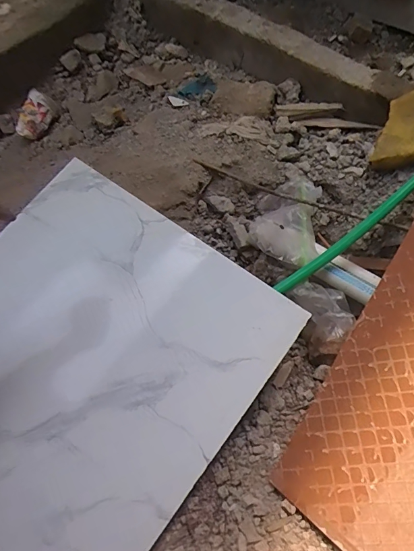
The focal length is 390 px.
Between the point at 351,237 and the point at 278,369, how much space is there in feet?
0.789

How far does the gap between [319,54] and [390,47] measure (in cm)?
22.9

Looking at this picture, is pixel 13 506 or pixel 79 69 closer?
pixel 13 506

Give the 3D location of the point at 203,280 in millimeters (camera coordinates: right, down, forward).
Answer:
(-5, 8, 602)

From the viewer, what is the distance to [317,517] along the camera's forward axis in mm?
496

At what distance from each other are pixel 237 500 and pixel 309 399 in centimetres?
17.6

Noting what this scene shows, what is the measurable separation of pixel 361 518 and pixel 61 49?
3.468ft

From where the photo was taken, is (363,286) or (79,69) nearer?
(363,286)

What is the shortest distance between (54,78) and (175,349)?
0.721 m

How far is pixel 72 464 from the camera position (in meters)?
0.517

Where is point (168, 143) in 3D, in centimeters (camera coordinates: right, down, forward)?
(-7.6, -26.1, 76.2)

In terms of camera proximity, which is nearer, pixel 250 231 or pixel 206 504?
pixel 206 504

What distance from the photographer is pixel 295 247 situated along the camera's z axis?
0.648m

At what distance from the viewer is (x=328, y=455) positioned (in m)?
0.518

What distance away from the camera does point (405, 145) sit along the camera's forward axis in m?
0.651

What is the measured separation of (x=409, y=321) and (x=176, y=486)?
397 mm

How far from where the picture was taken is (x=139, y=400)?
54.2cm

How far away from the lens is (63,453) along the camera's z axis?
0.523 metres

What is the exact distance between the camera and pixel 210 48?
2.837 feet

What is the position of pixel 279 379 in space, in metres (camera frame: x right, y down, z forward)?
(0.115, 0.165, 0.612)

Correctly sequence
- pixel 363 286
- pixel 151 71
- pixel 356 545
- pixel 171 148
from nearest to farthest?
pixel 356 545
pixel 363 286
pixel 171 148
pixel 151 71

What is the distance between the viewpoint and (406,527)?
47.0cm

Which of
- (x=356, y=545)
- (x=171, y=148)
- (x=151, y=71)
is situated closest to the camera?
(x=356, y=545)
